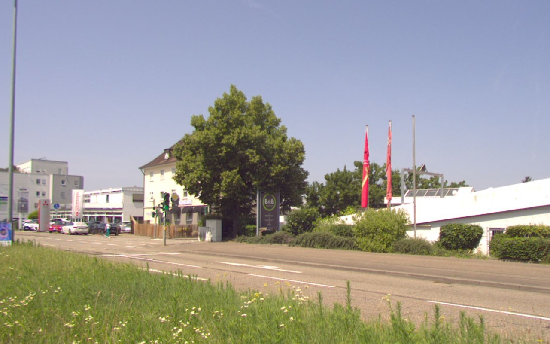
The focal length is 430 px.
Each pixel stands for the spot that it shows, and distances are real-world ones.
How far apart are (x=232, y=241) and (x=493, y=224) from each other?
16772mm

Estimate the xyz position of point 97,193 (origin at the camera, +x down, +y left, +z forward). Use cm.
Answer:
(400, 3233, 8012)

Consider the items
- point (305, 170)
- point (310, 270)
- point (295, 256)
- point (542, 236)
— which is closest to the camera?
point (310, 270)

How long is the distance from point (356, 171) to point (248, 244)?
94.2 ft

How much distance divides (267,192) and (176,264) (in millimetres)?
13164

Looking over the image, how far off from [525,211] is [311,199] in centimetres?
2176

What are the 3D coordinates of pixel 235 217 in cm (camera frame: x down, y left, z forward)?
(321, 279, 3097)

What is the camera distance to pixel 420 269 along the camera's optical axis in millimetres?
13629

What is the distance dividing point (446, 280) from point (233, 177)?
18.0 meters

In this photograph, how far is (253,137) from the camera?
27276mm

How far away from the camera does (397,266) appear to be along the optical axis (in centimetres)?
1433

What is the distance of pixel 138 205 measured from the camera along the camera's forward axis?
239ft

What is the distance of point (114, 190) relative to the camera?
73.5m

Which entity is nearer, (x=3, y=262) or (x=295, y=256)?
(x=3, y=262)

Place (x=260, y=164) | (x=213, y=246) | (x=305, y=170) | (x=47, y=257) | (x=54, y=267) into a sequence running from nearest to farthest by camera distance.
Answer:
(x=54, y=267) < (x=47, y=257) < (x=213, y=246) < (x=305, y=170) < (x=260, y=164)

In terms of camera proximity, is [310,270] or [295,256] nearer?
[310,270]

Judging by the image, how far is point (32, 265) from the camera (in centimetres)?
973

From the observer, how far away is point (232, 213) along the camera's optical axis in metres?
30.2

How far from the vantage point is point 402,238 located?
19348mm

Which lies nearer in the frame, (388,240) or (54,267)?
(54,267)

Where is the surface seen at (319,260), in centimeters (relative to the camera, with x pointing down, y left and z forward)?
(342, -180, 1686)

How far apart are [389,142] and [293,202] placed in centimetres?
1190

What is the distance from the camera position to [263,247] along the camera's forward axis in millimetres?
24317
